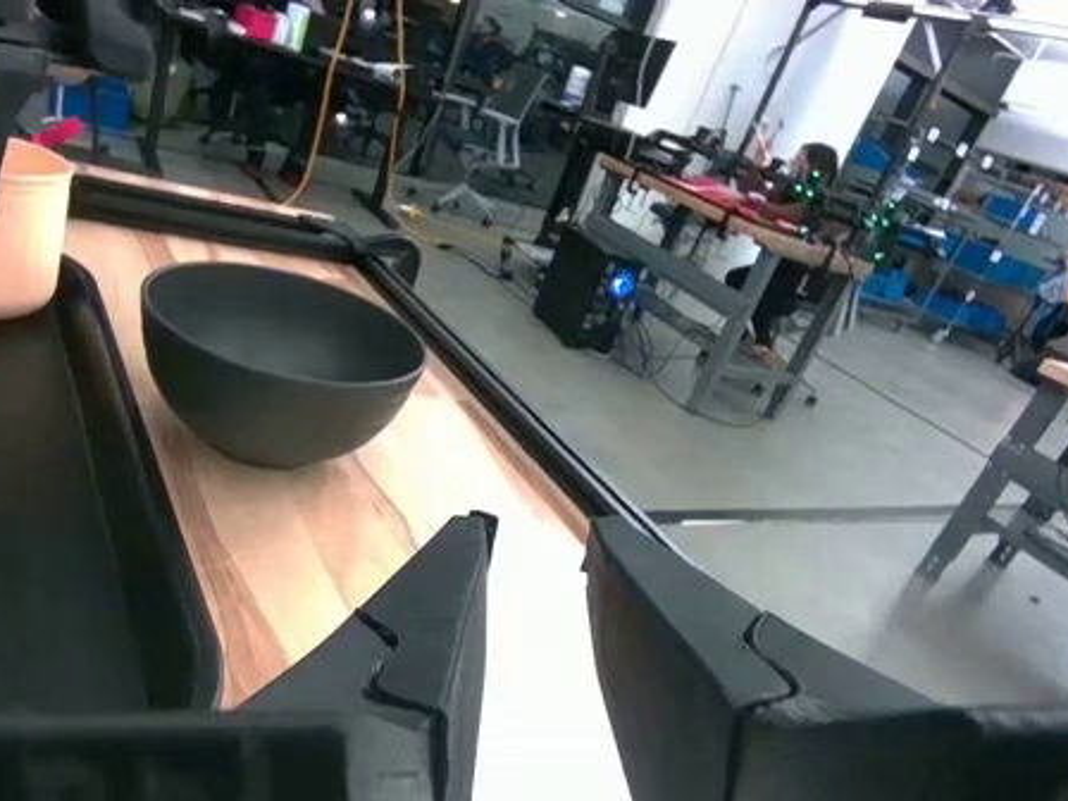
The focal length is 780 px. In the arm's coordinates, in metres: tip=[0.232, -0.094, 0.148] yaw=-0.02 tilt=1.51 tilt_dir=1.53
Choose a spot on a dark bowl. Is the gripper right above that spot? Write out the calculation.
Dark bowl: pixel (284, 408)
Going straight down, the gripper lands: below the picture
Error right in the picture ≈ -0.074 m
Error up in the picture ≈ 0.237 m
Picture right, in the arm's axes = (cos(yaw), sin(yaw)) = (cos(-0.02), sin(-0.02)) = (1.000, -0.020)
Picture up, in the arm's axes = (-sin(yaw), cos(yaw)) = (0.020, 1.000)
Move = error right × picture right + error up × picture up = -0.074 × (1.000, -0.020) + 0.237 × (0.020, 1.000) = (-0.069, 0.238) m
Target = tip + move = (0.232, -0.094) + (-0.069, 0.238) = (0.163, 0.144) m
Length of the move = √((-0.069)² + 0.238²) = 0.248 m
Lined up (within 0.02 m)? 0.248 ≥ 0.02, so no
